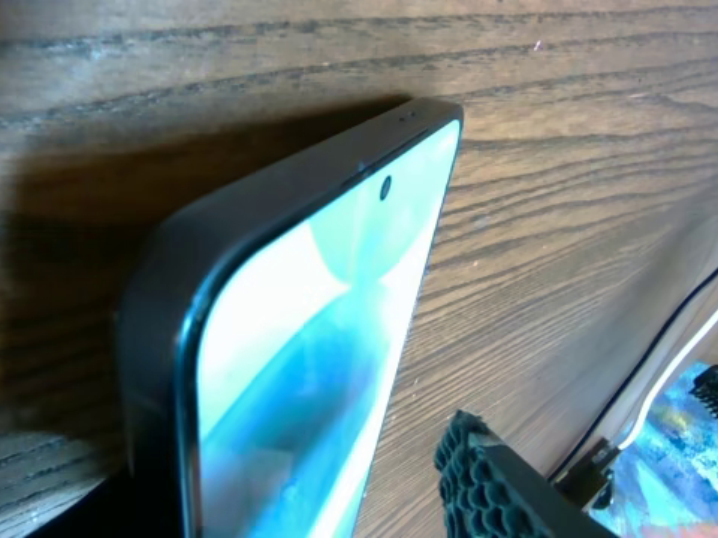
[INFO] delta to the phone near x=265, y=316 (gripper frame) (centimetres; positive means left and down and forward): 0.4, -4.0, -1.8
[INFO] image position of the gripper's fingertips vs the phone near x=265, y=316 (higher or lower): lower
